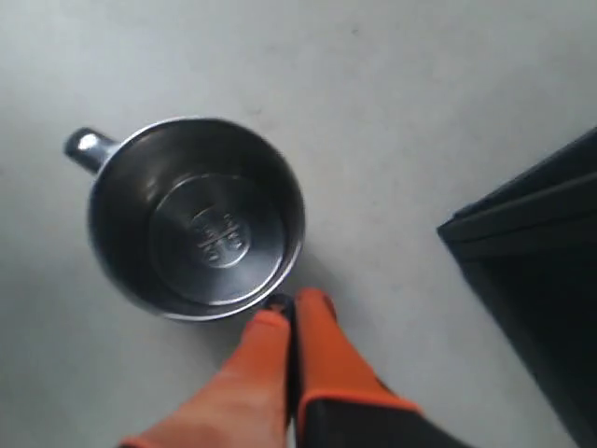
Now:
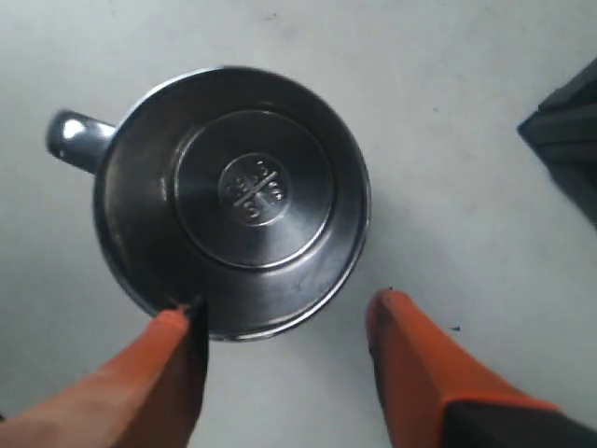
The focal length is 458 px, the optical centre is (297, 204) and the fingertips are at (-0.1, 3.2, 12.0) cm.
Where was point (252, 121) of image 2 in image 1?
[227, 183]
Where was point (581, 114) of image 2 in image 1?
[478, 214]
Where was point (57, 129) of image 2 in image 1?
[74, 141]
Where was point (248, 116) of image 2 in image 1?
[225, 177]
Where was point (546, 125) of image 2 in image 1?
[455, 226]
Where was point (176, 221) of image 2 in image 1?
[143, 249]
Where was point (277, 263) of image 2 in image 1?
[228, 302]
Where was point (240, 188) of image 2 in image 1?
[205, 233]
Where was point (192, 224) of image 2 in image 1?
[157, 255]
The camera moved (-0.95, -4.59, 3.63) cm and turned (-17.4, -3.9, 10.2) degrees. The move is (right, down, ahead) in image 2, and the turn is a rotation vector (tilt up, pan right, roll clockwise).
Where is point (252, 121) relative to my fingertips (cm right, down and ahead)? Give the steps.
Match in image 1: (227, 183)
Lens distortion: small
With the camera's turn undone = (227, 183) rotated by (17.4, 3.9, -10.2) degrees = (240, 50)
Disparity in y = 50 - 121 = -71 px
Pixels from centre = 50 - 204 = -154 px
Depth = (focal length * move down - pixels from centre * move ahead) / disparity = (458 * (-4.59) - (-154) * 3.63) / (-71) = (-2102.22 - (-559.02)) / (-71) = -1543.2 / (-71) = 21.7 cm
Right of the camera = (x - centre x) * depth / focal length = (252 - 297) * 21.7 / 458 = -2.1 cm
Down from the camera = (y - centre y) * depth / focal length = (121 - 204) * 21.7 / 458 = -3.9 cm
Offset = (right, down, depth) - fingertips = (-2.1, -3.9, 21.7) - (-0.1, 3.2, 12.0) = (-2.0, -7.1, 9.7) cm
If I closed now, would that point be between the fingertips? no
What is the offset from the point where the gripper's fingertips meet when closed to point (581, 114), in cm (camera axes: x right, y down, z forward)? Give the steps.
Match in image 1: (478, 214)
Lens distortion: small
With the camera's turn undone = (478, 214) rotated by (17.4, 3.9, -10.2) degrees = (512, 31)
Disparity in y = 31 - 114 = -83 px
Pixels from centre = 31 - 204 = -173 px
Depth = (focal length * move down - pixels from centre * move ahead) / disparity = (458 * (-4.59) - (-173) * 3.63) / (-83) = (-2102.22 - (-627.99)) / (-83) = -1474.23 / (-83) = 17.8 cm
Right of the camera ≈ 10.9 cm
Down from the camera ≈ -3.4 cm
Offset = (right, down, depth) - fingertips = (10.9, -3.4, 17.8) - (-0.1, 3.2, 12.0) = (11.0, -6.6, 5.8) cm
If I closed now, would that point be between the fingertips? no
